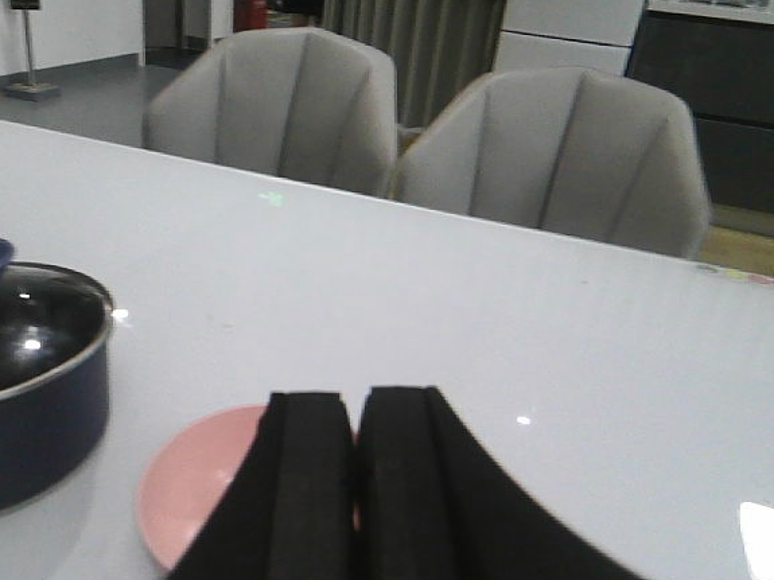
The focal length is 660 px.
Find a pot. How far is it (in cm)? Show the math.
Pixel: (10, 335)
Edge pixels: (12, 248), (12, 503)
Span in the image = 503 - 248 = 255 px
True span ≈ 15.3 cm
Distance from the camera = focal length × true span / span in the image = 660 × 15.3 / 255 = 39.6 cm
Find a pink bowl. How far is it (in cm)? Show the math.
Pixel: (186, 479)
Edge pixels: (145, 542), (232, 407)
Span in the image = √((232 - 145)² + (542 - 407)²) = 161 px
True span ≈ 9.2 cm
Distance from the camera = focal length × true span / span in the image = 660 × 9.2 / 161 = 37.7 cm
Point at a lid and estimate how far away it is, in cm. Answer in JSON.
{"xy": [42, 322], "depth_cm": 42.2}
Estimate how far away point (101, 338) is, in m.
0.414
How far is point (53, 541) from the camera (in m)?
0.382
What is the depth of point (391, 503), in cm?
8.8
